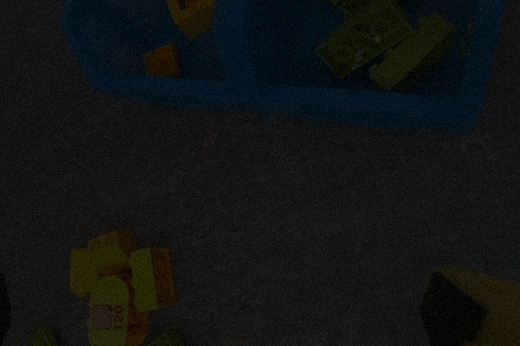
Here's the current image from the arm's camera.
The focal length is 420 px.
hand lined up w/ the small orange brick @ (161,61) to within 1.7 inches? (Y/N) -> N
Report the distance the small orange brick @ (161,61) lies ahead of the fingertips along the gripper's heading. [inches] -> 12.9 inches
